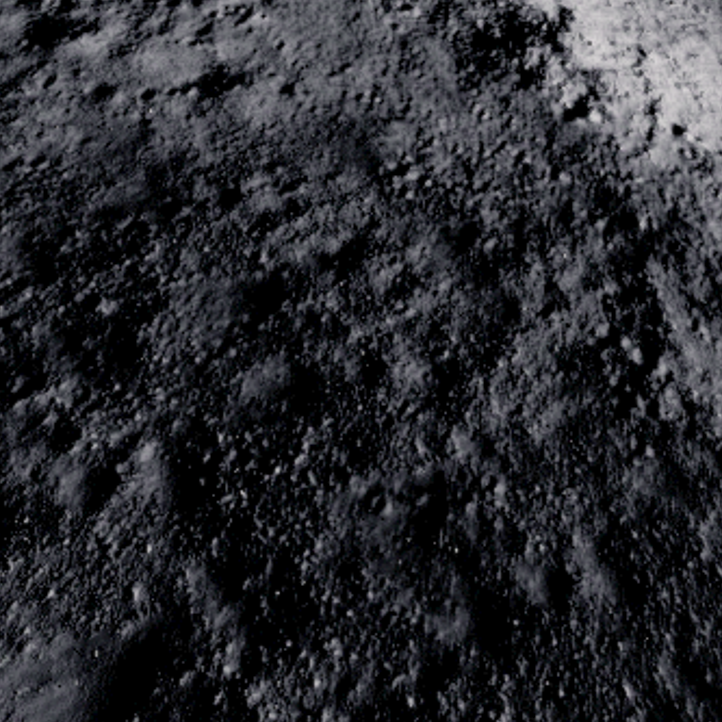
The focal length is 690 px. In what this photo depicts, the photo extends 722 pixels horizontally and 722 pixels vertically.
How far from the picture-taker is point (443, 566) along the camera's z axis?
8403mm

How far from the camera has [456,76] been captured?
57.3 feet

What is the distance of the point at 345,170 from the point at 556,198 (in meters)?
4.53

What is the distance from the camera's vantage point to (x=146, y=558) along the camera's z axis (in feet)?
25.7

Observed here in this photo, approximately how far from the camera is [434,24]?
19.1m

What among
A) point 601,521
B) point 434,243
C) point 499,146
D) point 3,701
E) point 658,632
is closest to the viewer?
point 3,701

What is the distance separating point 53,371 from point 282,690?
16.8 ft

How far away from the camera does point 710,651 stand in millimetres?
8236

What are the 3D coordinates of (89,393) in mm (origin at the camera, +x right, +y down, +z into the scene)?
(-3472, 505, 9197)

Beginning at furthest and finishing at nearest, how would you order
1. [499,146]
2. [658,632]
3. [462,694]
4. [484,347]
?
[499,146], [484,347], [658,632], [462,694]

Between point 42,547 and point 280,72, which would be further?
point 280,72

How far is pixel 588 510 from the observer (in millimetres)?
9460

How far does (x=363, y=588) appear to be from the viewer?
8.02 metres

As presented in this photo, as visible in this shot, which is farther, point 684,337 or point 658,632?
point 684,337

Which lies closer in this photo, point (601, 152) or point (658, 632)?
point (658, 632)

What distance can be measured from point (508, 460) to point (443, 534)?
1.70m

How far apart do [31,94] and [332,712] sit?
11243 millimetres

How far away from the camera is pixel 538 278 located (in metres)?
12.9

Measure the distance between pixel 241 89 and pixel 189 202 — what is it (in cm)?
361

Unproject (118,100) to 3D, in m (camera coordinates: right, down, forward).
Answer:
(-4.17, -4.34, 13.30)

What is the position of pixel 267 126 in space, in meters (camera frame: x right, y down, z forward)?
(-1.67, -4.16, 13.94)

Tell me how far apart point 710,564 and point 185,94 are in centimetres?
1207

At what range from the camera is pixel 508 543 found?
28.9 ft
